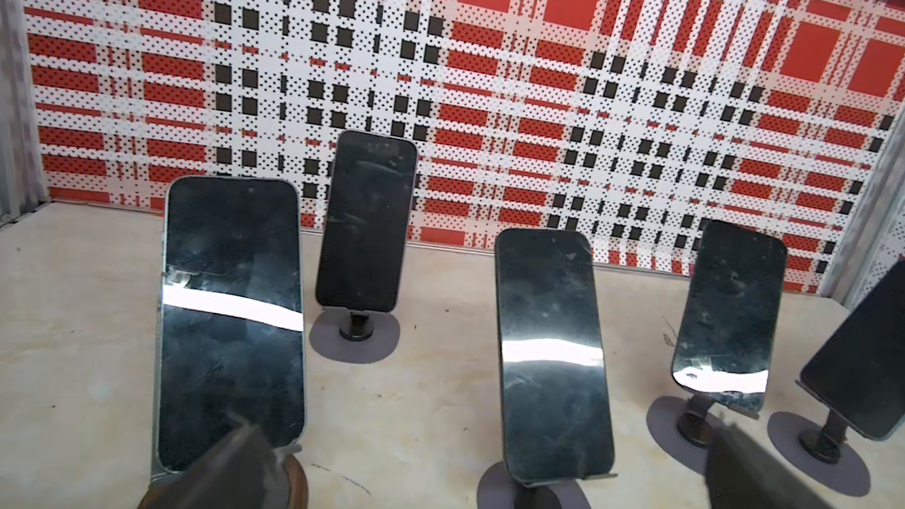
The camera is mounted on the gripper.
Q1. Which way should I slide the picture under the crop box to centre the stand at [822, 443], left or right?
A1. left

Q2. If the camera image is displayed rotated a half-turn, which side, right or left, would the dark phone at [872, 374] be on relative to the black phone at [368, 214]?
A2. left

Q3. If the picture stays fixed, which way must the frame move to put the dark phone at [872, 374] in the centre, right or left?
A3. right

